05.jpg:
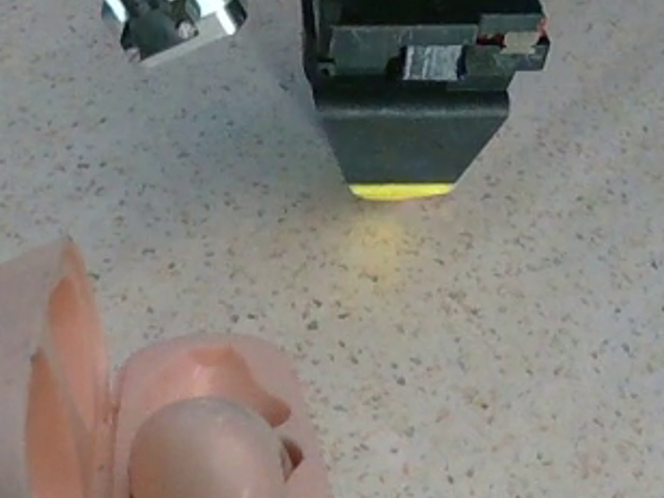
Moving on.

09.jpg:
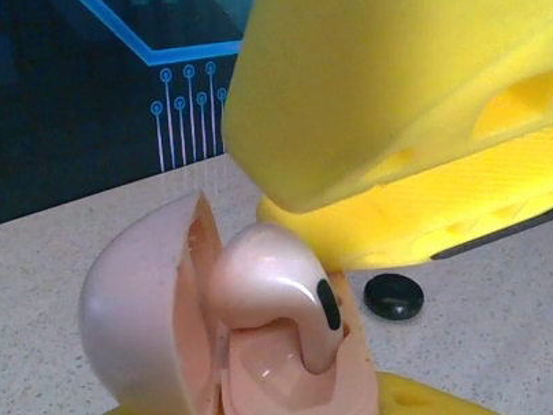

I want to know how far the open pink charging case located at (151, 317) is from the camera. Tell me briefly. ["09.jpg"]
Somewhere near 2.4 inches.
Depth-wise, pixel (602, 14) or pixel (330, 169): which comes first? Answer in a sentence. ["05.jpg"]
I'd say pixel (330, 169).
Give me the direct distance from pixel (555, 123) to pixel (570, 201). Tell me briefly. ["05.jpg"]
Roughly 1.9 inches in a straight line.
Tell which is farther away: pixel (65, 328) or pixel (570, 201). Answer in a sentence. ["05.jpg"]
Pixel (570, 201) is further away.
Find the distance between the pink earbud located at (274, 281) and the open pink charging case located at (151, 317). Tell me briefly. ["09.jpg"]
Somewhere around 0.8 inches.
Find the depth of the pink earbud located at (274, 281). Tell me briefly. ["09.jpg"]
Looks like 2.9 inches.
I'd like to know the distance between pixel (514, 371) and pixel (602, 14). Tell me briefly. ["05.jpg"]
approx 9.2 inches
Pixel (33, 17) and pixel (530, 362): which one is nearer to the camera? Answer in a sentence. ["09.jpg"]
The nearer one is pixel (530, 362).
